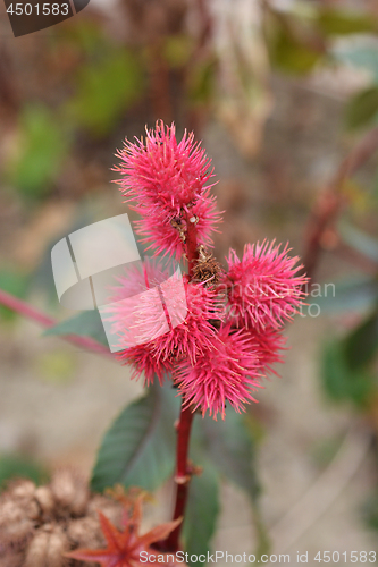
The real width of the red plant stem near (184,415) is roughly 0.5 centimetres.
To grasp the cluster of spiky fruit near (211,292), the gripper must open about 6.1 centimetres.
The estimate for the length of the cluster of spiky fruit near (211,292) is 9.3 centimetres.
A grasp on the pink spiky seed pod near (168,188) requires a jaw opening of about 2.8 centimetres.
